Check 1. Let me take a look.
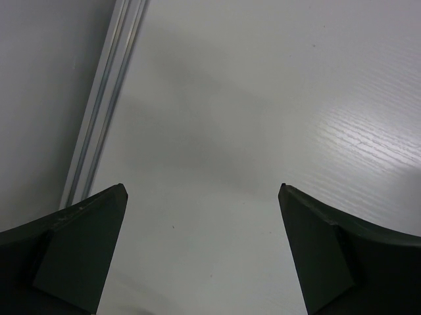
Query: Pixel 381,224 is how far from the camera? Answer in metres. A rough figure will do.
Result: About 0.24m.
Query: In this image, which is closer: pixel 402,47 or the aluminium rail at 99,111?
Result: Pixel 402,47.
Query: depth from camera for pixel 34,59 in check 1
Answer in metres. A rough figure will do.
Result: About 0.28m.
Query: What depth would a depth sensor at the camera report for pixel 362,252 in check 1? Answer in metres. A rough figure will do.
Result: About 0.07m.
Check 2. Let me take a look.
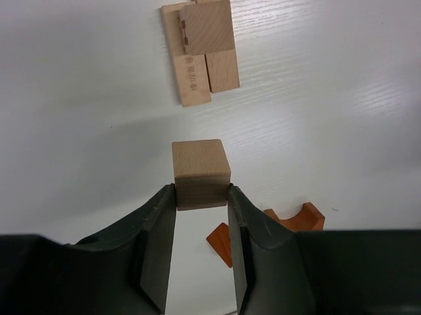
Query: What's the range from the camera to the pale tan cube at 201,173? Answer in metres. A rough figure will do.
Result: About 0.13m.
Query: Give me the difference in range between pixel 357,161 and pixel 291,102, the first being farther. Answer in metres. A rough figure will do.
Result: About 0.05m.
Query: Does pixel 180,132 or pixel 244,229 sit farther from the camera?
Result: Pixel 180,132.
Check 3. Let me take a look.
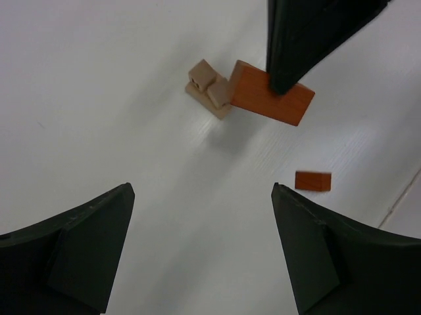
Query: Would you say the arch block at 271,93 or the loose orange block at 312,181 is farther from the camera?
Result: The loose orange block.
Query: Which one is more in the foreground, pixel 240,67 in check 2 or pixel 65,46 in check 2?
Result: Pixel 65,46 in check 2.
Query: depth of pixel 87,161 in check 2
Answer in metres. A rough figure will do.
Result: About 0.23m.
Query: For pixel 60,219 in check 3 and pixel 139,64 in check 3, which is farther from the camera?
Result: Pixel 139,64 in check 3.
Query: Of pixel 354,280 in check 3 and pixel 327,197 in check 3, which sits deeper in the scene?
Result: Pixel 327,197 in check 3.
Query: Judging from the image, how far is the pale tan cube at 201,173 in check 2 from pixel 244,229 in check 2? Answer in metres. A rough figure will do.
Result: About 0.06m.
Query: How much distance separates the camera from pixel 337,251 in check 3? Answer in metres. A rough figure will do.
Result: About 0.07m.
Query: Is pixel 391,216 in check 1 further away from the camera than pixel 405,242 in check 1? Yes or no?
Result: Yes.
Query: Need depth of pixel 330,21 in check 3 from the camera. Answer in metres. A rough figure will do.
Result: About 0.16m.
